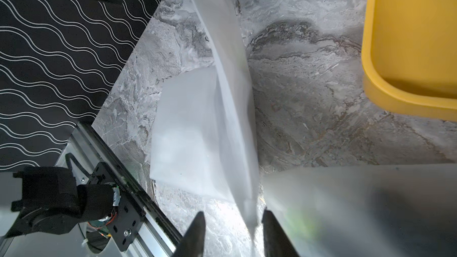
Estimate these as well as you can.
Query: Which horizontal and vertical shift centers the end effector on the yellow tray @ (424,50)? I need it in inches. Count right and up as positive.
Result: [+9.5, +2.7]
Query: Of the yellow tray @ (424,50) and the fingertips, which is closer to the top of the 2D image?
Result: the yellow tray @ (424,50)
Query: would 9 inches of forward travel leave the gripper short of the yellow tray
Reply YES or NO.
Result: NO
